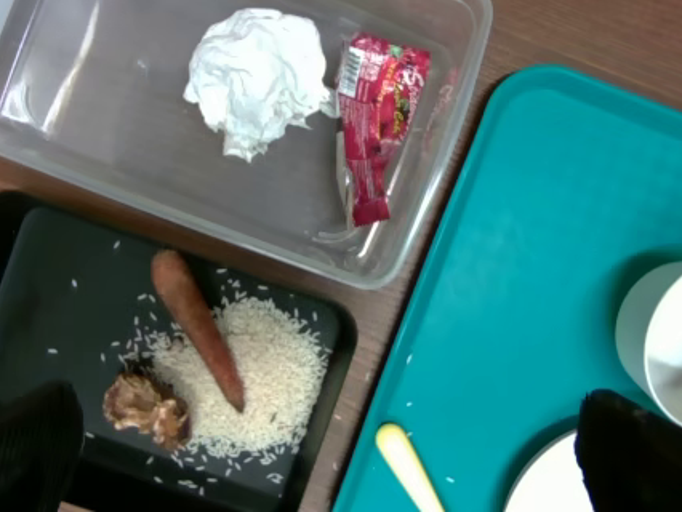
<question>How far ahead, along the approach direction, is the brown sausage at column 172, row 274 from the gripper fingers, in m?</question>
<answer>~0.237 m</answer>
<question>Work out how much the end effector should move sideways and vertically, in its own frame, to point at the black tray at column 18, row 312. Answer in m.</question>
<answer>0.232 m left, 0.154 m down</answer>
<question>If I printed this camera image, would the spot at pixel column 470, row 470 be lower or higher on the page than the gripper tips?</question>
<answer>lower</answer>
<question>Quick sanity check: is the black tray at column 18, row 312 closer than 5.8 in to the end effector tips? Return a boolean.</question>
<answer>false</answer>
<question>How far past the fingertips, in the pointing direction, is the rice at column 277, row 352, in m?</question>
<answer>~0.233 m</answer>
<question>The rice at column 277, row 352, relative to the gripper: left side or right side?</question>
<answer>left</answer>
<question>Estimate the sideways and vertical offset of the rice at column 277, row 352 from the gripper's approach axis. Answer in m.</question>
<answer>0.040 m left, 0.181 m down</answer>
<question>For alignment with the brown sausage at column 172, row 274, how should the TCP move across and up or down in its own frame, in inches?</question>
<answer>4.4 in left, 4.6 in down</answer>
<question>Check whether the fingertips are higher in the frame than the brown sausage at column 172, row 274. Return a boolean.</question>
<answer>false</answer>
